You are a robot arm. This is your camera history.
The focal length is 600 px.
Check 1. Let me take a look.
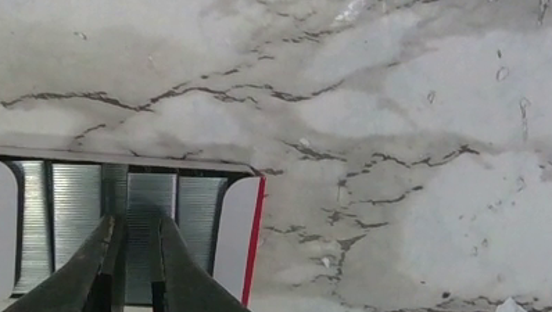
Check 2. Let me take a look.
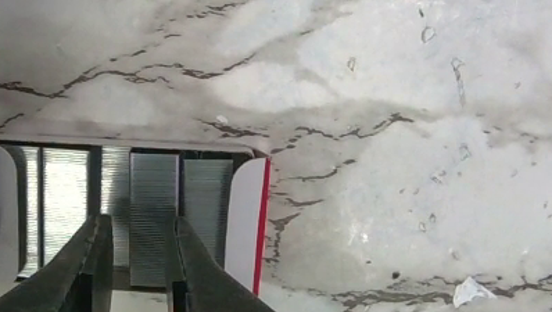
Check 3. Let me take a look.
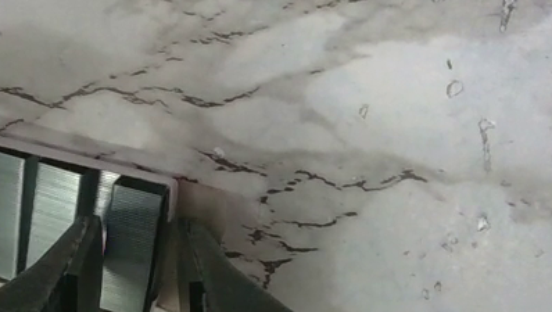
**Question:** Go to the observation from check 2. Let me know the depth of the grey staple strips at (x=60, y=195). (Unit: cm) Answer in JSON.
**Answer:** {"estimate_cm": 14.7}

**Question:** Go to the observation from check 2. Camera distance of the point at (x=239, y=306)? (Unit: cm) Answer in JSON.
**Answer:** {"estimate_cm": 8.9}

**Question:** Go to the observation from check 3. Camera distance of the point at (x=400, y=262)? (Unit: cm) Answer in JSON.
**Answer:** {"estimate_cm": 14.9}

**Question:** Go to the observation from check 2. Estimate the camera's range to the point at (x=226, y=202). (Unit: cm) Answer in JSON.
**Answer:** {"estimate_cm": 15.1}

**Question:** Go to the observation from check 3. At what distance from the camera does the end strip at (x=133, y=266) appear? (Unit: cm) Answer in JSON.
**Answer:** {"estimate_cm": 14.7}

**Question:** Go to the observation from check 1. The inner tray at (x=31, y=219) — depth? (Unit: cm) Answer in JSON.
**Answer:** {"estimate_cm": 14.6}

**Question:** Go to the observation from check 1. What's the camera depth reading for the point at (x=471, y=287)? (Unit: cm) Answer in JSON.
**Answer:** {"estimate_cm": 18.3}

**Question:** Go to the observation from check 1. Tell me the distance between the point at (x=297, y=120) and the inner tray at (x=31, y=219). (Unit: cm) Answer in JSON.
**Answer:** {"estimate_cm": 7.3}

